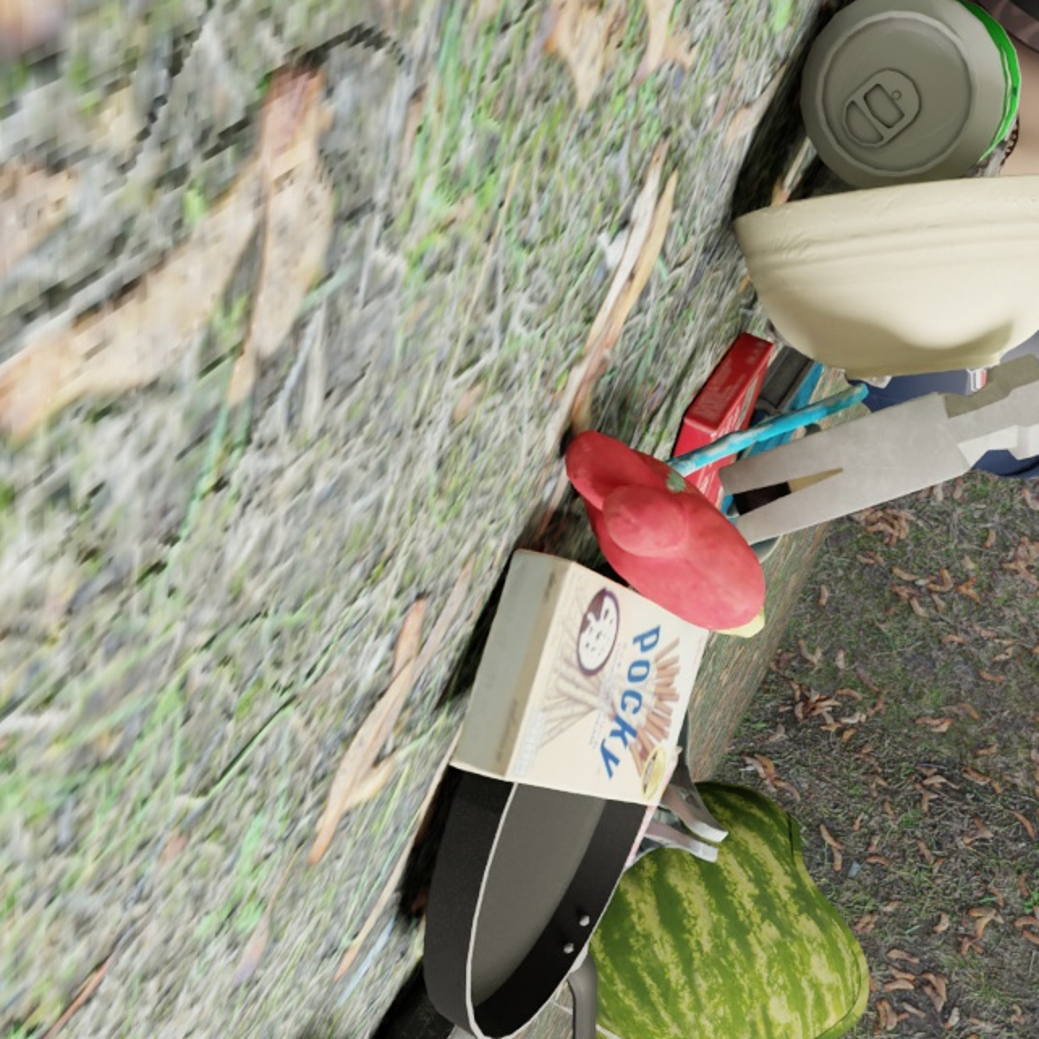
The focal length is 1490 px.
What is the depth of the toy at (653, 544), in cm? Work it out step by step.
Edges: (569, 441), (757, 630)
Real size ≈ 10.3 cm
Size in pixels = √((757 − 569)² + (630 − 441)²) = 267 px
Distance from the camera = focal length × real size / size in pixels = 1490 × 10.3 / 267 = 57.5 cm
